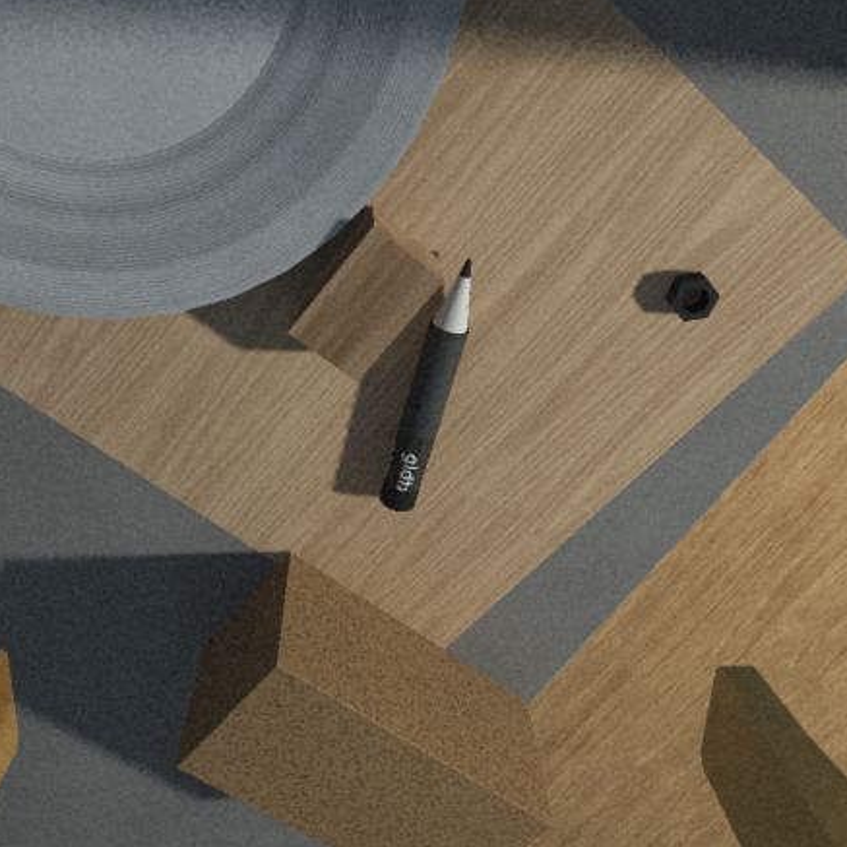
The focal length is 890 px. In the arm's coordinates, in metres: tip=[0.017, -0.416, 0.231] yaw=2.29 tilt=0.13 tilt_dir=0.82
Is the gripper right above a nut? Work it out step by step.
Nut: pixel (698, 307)
Spot straight below the gripper: (362, 269)
Offset right in the picture ~ 0.130 m
Offset up in the picture ~ -0.020 m
Picture right, in the arm's axes = (cos(yaw), sin(yaw)) = (cos(2.29), sin(2.29)) = (-0.659, 0.752)
Picture up, in the arm's axes = (-sin(yaw), cos(yaw)) = (-0.752, -0.659)
Move = offset right * picture right + offset up * picture up = 0.130 * (-0.659, 0.752) + (-0.020) * (-0.752, -0.659) = (-0.071, 0.111) m
New position = tip + move = (0.017, -0.416) + (-0.071, 0.111) = (-0.054, -0.305) m
Length of the move = sqrt((-0.071)**2 + 0.111**2) = 0.132 m
Lined up (within 0.02 m)? 0.132 >= 0.02, so no
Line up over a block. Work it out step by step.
Block: pixel (365, 295)
Spot straight below the gripper: (362, 269)
Offset right in the picture ~ 0.001 m
Offset up in the picture ~ -0.009 m
Picture right, in the arm's axes = (cos(yaw), sin(yaw)) = (cos(2.29), sin(2.29)) = (-0.659, 0.752)
Picture up, in the arm's axes = (-sin(yaw), cos(yaw)) = (-0.752, -0.659)
Move = offset right * picture right + offset up * picture up = 0.001 * (-0.659, 0.752) + (-0.009) * (-0.752, -0.659) = (0.006, 0.007) m
New position = tip + move = (0.017, -0.416) + (0.006, 0.007) = (0.023, -0.409) m
Length of the move = sqrt(0.006**2 + 0.007**2) = 0.009 m
Lined up before moving (within 0.02 m)? 0.009 < 0.02, so yes
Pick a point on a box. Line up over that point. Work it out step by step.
Box: pixel (363, 733)
Spot straight below the gripper: (362, 269)
Offset right in the picture ~ 0.003 m
Offset up in the picture ~ -0.177 m
Picture right, in the arm's axes = (cos(yaw), sin(yaw)) = (cos(2.29), sin(2.29)) = (-0.659, 0.752)
Picture up, in the arm's axes = (-sin(yaw), cos(yaw)) = (-0.752, -0.659)
Move = offset right * picture right + offset up * picture up = 0.003 * (-0.659, 0.752) + (-0.177) * (-0.752, -0.659) = (0.131, 0.119) m
New position = tip + move = (0.017, -0.416) + (0.131, 0.119) = (0.148, -0.297) m
Length of the move = sqrt(0.131**2 + 0.119**2) = 0.177 m
Lined up before moving (within 0.02 m)? 0.177 >= 0.02, so no
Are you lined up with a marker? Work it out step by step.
Marker: pixel (427, 398)
Spot straight below the gripper: (362, 269)
Offset right in the picture ~ 0.026 m
Offset up in the picture ~ -0.055 m
Picture right, in the arm's axes = (cos(yaw), sin(yaw)) = (cos(2.29), sin(2.29)) = (-0.659, 0.752)
Picture up, in the arm's axes = (-sin(yaw), cos(yaw)) = (-0.752, -0.659)
Move = offset right * picture right + offset up * picture up = 0.026 * (-0.659, 0.752) + (-0.055) * (-0.752, -0.659) = (0.024, 0.056) m
New position = tip + move = (0.017, -0.416) + (0.024, 0.056) = (0.041, -0.360) m
Length of the move = sqrt(0.024**2 + 0.056**2) = 0.061 m
Lined up (within 0.02 m)? 0.061 >= 0.02, so no
